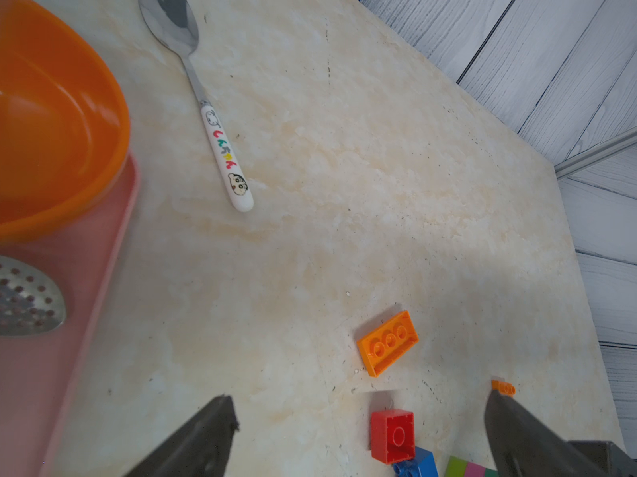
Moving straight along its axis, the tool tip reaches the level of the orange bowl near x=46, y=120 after 100mm.
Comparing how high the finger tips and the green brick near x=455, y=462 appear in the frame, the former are higher.
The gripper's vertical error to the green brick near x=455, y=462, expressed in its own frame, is 205mm down.
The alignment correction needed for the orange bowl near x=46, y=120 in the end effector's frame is 169mm left and 83mm up.
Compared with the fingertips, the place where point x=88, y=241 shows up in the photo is higher.
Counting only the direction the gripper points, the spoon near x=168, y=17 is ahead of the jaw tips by 195mm.
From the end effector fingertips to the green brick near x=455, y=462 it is 244mm.
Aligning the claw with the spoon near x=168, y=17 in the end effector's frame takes 141mm left and 146mm up.
